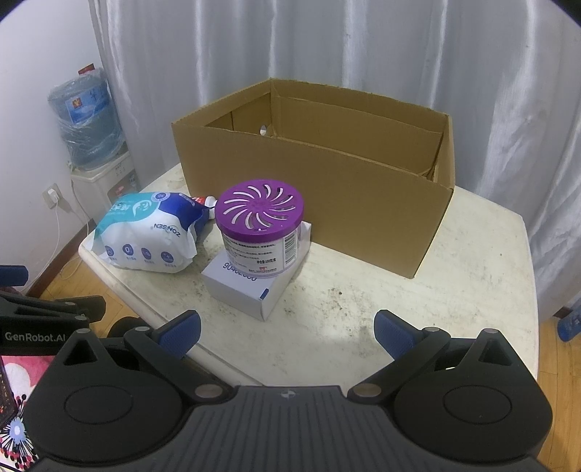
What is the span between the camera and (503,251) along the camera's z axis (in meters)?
0.27

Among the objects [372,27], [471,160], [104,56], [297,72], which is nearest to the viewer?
[372,27]

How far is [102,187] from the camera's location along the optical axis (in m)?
0.89

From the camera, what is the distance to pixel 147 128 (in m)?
0.72

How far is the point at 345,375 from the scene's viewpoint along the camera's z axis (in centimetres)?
19.1

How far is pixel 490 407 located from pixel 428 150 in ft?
1.27

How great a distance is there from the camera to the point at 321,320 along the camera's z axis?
8.88 inches

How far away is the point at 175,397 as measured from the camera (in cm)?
5.1

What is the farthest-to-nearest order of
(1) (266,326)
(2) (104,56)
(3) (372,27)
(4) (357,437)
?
(2) (104,56)
(3) (372,27)
(1) (266,326)
(4) (357,437)

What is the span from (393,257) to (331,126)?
25.9 centimetres

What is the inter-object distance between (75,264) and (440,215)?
1.39m

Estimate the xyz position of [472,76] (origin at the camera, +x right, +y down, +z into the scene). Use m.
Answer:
(0.332, -0.310, 0.329)

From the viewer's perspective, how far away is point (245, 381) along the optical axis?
189 mm

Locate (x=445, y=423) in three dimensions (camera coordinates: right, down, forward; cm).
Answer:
(3.3, 3.7, 4.0)

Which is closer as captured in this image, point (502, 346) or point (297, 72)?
point (502, 346)

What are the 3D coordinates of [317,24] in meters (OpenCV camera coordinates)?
(0.053, -0.412, 0.371)

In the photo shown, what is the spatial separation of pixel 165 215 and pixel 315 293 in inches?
6.21

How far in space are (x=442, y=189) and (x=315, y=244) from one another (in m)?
0.15

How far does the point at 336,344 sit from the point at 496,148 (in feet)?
1.44

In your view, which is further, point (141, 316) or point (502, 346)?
point (141, 316)

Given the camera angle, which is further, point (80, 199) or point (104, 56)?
point (80, 199)

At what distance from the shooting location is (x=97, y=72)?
642 millimetres

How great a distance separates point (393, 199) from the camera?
202mm
